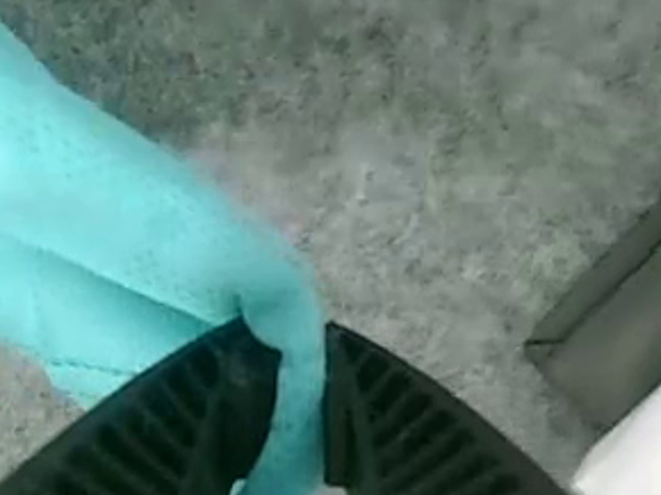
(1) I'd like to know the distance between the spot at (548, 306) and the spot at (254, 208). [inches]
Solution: Roughly 2.8 inches in a straight line.
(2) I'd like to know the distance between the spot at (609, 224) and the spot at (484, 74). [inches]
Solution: Roughly 1.8 inches in a straight line.
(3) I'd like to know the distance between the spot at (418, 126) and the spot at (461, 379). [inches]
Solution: Roughly 2.4 inches in a straight line.
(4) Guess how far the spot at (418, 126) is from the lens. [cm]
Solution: 21.8 centimeters, roughly.
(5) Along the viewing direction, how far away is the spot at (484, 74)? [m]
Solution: Approximately 0.215 meters.
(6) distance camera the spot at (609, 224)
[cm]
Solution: That's 22.8 centimeters.
